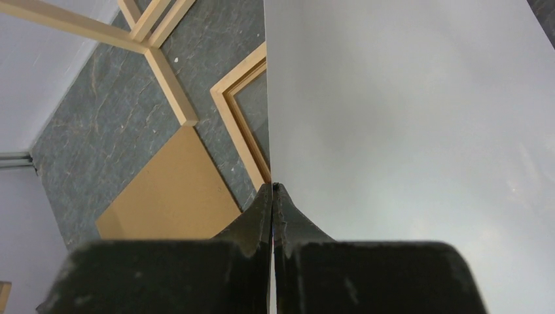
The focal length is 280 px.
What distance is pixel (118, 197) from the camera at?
48.0 centimeters
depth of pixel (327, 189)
26.7 centimeters
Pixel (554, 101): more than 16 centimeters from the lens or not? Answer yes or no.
yes
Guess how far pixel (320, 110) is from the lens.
26.5 centimeters
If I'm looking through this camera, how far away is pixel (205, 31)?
37.0 centimeters
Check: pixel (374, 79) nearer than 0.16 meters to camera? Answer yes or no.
no
